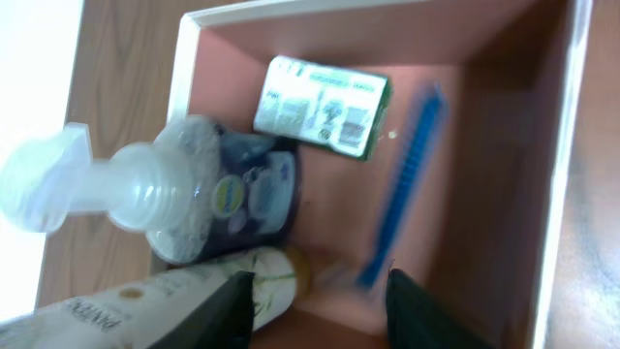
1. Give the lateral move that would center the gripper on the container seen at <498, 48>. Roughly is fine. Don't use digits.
ten centimetres to the right
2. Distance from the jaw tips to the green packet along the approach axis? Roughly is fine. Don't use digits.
fourteen centimetres
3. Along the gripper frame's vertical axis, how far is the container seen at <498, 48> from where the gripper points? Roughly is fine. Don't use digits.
six centimetres up
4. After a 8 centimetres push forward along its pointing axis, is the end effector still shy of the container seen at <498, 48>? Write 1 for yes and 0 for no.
1
